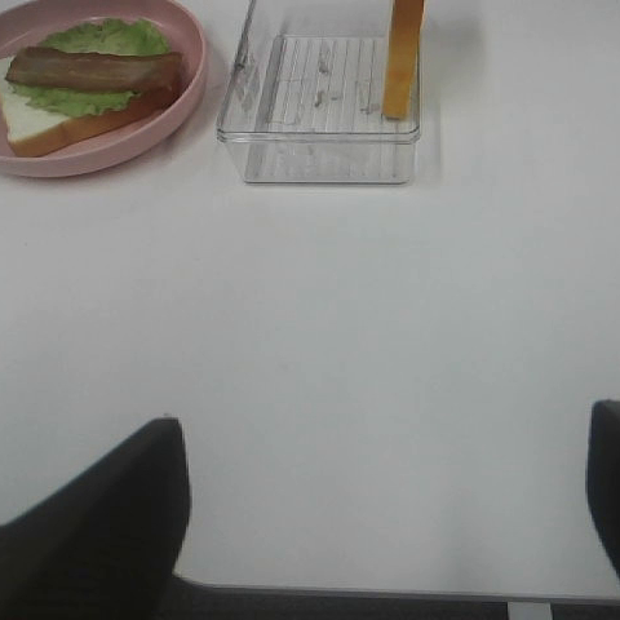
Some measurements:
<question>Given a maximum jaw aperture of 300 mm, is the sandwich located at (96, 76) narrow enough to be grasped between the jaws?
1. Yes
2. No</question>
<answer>1</answer>
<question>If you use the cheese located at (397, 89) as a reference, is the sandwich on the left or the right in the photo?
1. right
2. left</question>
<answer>2</answer>
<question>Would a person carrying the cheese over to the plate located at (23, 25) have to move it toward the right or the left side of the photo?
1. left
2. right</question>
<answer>1</answer>
